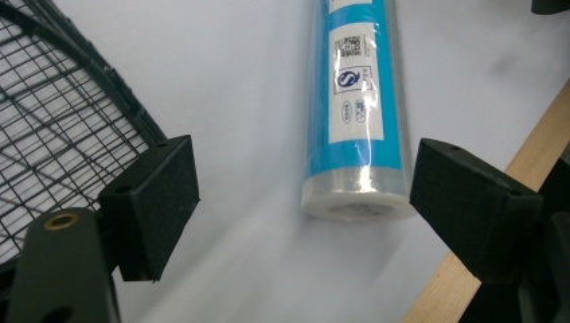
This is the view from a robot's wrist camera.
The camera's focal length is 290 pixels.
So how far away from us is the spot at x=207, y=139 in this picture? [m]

Depth: 0.192 metres.

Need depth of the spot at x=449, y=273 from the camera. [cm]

Maybe 16.8 centimetres.

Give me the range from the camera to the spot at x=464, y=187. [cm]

About 7.9 centimetres.

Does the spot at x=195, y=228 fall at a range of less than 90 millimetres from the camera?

no

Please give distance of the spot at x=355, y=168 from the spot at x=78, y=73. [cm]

Looks like 19.7 centimetres.

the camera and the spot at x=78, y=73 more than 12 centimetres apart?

yes

